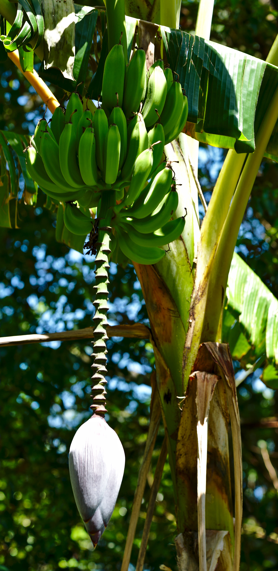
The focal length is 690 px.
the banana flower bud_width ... 0.3 ft
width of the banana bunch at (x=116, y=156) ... 1.0 ft
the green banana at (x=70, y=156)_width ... 0.1 ft
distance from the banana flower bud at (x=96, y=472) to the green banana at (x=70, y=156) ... 2.0 ft
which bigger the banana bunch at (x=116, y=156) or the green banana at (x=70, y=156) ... the banana bunch
